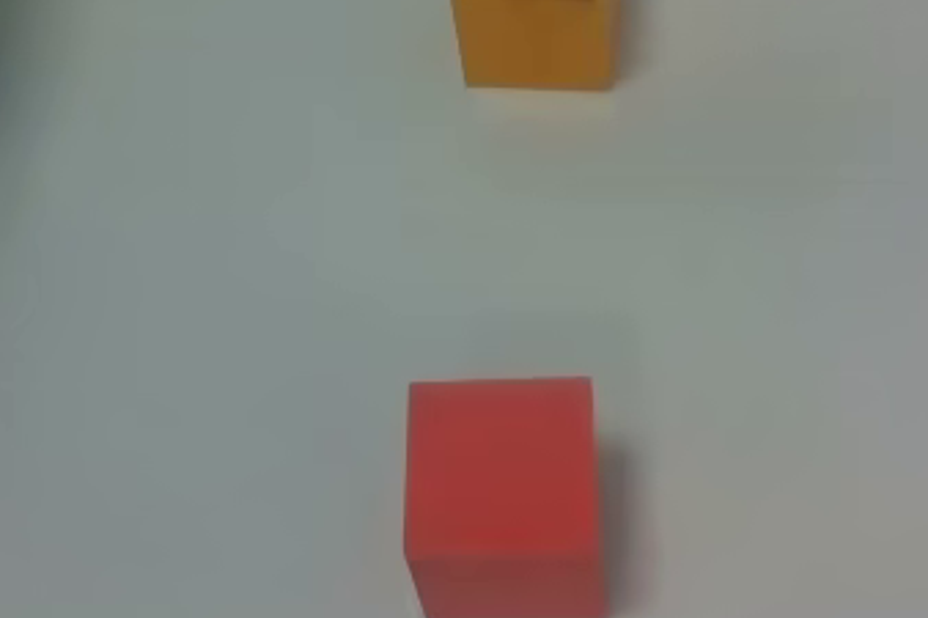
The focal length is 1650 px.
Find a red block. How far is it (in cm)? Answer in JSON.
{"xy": [506, 498], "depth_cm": 34.9}
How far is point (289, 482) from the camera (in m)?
0.403
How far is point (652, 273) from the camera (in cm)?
42.1
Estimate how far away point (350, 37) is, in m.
0.492
